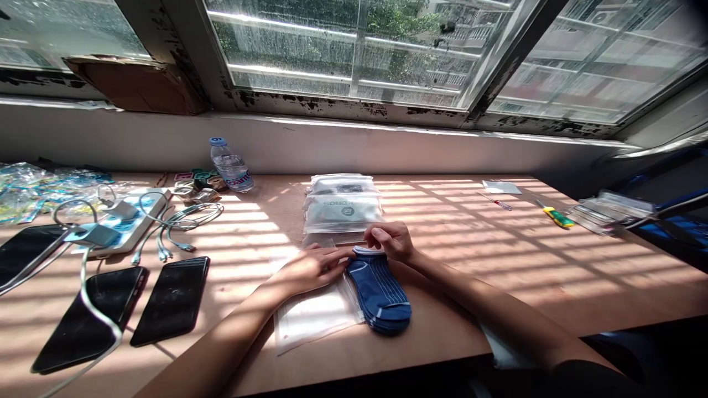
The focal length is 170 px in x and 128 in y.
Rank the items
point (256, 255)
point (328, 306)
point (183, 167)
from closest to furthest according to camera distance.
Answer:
point (328, 306) < point (256, 255) < point (183, 167)

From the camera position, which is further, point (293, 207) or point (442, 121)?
point (442, 121)

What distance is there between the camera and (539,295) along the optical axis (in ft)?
1.17

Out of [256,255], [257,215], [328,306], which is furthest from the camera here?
[257,215]

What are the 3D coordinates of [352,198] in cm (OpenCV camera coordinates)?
(-0.2, -0.3, 43.3)

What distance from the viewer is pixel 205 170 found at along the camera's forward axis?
1.761 ft

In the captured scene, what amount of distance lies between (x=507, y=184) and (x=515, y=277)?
48.7cm

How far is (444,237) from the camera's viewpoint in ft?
1.48

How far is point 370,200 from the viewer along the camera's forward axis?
1.448 ft

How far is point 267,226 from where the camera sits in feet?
1.43

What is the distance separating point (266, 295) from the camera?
0.899 feet

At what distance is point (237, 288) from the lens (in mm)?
319

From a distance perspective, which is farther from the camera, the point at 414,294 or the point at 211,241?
the point at 211,241

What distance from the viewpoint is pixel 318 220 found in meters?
0.40

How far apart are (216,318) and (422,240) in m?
0.45

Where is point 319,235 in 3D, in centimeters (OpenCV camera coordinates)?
(-8.0, 11.2, 40.7)

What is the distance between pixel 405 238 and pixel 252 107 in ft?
2.01

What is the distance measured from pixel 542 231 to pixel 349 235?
1.857 ft

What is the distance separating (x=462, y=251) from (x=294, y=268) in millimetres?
386

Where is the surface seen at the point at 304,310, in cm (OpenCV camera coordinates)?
(-8.4, 25.0, 29.6)

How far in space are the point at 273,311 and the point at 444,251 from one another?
1.239ft

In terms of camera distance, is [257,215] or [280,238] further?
[257,215]

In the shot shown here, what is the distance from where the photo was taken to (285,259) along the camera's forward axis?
0.37 meters
